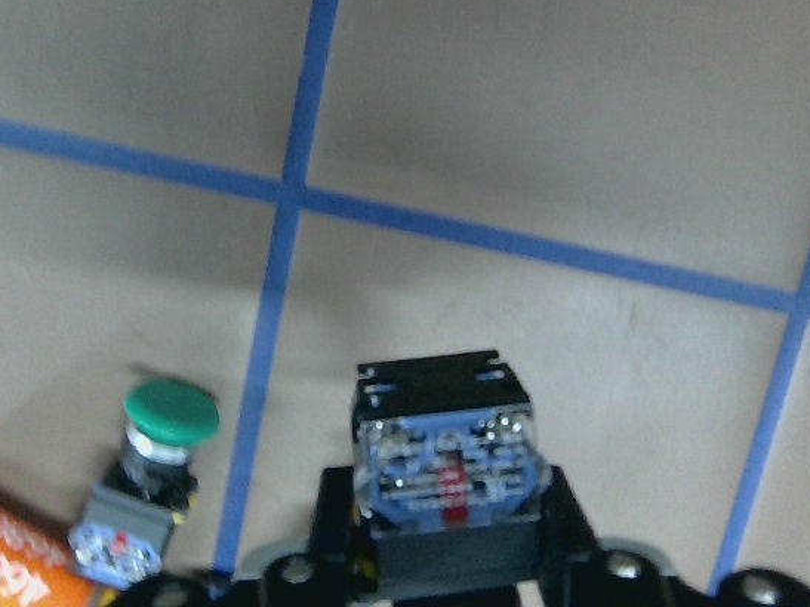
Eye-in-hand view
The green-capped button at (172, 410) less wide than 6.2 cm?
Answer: Yes
